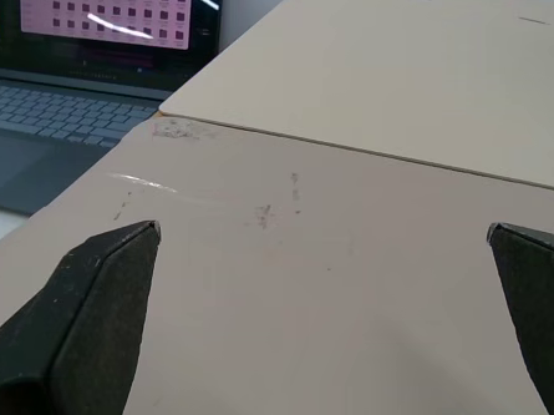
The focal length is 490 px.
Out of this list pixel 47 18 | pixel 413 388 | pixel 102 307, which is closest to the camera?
pixel 102 307

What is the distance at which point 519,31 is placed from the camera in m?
0.440

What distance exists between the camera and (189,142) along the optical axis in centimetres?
24.2

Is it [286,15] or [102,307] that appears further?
[286,15]

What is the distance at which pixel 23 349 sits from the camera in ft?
0.199

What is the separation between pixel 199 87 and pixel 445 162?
0.493 feet

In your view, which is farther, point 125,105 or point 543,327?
point 125,105

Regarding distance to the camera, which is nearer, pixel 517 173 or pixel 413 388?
pixel 413 388

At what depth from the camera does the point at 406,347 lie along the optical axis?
139 millimetres

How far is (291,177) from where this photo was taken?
0.222m

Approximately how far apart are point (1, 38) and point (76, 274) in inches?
29.14

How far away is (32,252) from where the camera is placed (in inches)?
6.68

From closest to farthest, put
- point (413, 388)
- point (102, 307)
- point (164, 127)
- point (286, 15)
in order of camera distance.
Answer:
1. point (102, 307)
2. point (413, 388)
3. point (164, 127)
4. point (286, 15)

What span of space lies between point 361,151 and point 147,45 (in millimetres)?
472

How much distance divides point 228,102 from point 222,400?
0.193m

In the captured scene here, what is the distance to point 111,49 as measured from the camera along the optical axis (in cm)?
64.3

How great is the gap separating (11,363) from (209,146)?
0.188 metres

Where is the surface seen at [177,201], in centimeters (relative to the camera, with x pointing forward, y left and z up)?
(20.1, 4.0, 0.3)

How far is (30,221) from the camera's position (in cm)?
18.6

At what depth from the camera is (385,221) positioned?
0.199m

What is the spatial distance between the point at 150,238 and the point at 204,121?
175mm

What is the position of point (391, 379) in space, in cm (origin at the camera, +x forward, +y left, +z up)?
(12.9, -3.0, -4.5)

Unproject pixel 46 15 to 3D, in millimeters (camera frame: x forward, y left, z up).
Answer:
(650, 304, 254)
